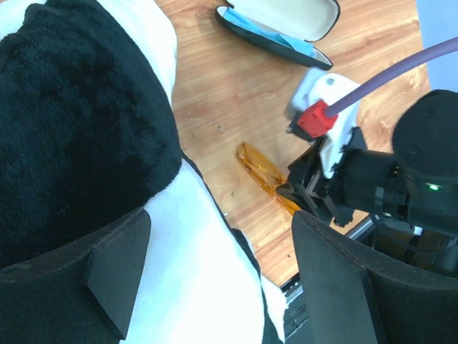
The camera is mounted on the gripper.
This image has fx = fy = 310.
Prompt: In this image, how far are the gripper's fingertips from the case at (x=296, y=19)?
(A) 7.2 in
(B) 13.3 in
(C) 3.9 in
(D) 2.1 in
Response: B

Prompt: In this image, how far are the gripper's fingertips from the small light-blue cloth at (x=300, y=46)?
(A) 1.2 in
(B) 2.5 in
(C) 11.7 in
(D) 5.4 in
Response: C

